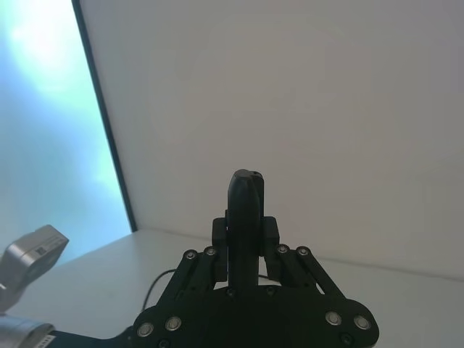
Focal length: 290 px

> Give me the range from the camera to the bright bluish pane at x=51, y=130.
roughly 83.8 cm
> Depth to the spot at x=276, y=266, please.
roughly 14.5 cm
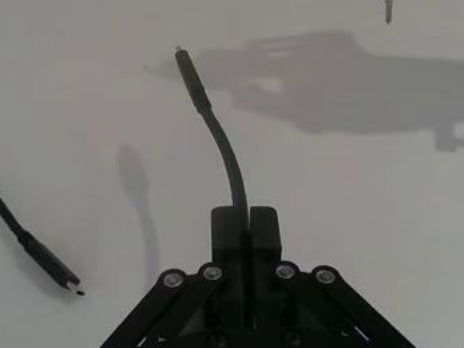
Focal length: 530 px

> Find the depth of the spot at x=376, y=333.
roughly 12.6 cm
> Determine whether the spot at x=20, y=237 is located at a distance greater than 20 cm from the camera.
yes
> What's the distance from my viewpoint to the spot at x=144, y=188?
roughly 28.9 cm
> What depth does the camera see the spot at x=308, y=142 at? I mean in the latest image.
roughly 30.8 cm
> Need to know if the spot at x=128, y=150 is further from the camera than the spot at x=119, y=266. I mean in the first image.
yes
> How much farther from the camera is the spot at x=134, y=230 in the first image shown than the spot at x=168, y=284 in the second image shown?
86.2 cm
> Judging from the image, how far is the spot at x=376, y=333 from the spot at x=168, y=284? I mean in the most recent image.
roughly 5.5 cm
